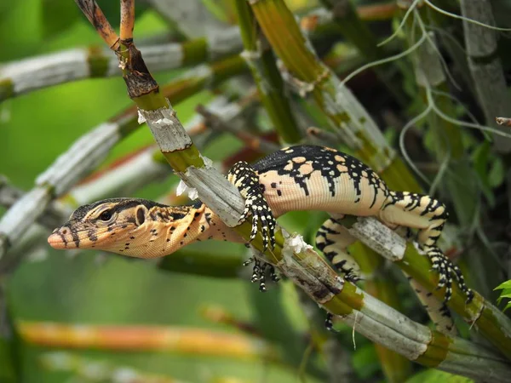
- gripper aperture needed for the bamboo-like stem near (x=146, y=340)?
a) 0.5 inches
b) 0.9 inches
- a) 0.5 inches
- Tell me how long the bamboo-like stem near (x=146, y=340) is, end to end.
a) 5.1 inches
b) 9.0 inches
- a) 5.1 inches
